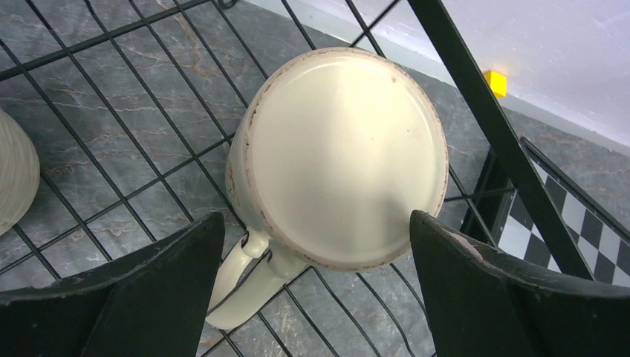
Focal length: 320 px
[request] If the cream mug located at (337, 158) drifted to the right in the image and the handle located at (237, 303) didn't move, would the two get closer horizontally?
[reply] no
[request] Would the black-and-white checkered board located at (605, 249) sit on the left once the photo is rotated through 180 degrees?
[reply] yes
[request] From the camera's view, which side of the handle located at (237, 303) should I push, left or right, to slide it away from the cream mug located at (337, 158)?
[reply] right
